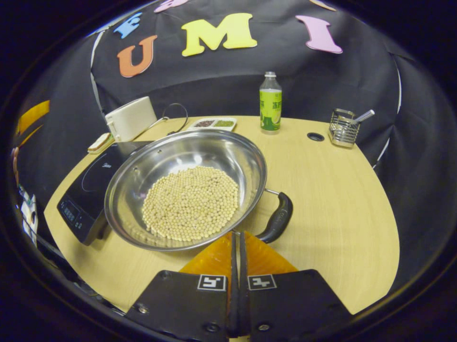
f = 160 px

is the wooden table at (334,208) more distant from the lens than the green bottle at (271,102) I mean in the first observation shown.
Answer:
nope
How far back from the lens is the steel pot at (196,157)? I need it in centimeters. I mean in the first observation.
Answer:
32.3 centimeters
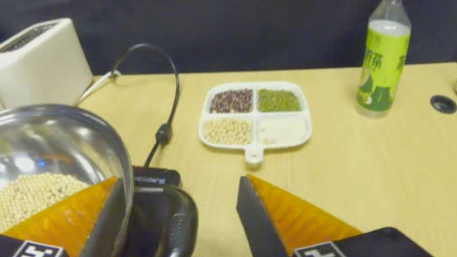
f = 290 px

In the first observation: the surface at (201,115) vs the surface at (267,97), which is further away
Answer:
the surface at (201,115)
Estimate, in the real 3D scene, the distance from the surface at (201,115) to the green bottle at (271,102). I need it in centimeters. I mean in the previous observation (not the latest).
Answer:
46.6 centimeters
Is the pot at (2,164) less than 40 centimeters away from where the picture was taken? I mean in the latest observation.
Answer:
yep
